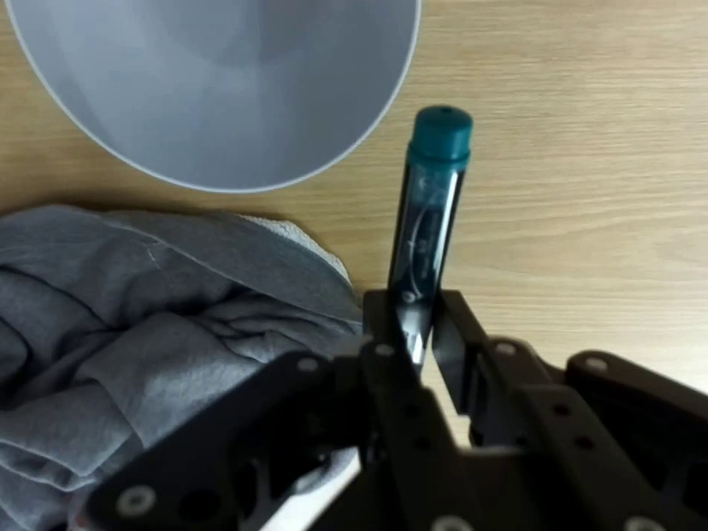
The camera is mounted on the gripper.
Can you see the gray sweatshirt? yes
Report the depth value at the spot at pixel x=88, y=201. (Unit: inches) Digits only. 13.5
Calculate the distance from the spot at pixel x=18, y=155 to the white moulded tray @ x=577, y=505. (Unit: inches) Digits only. white moulded tray not visible
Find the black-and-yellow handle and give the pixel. not visible
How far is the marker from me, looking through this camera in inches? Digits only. 5.7
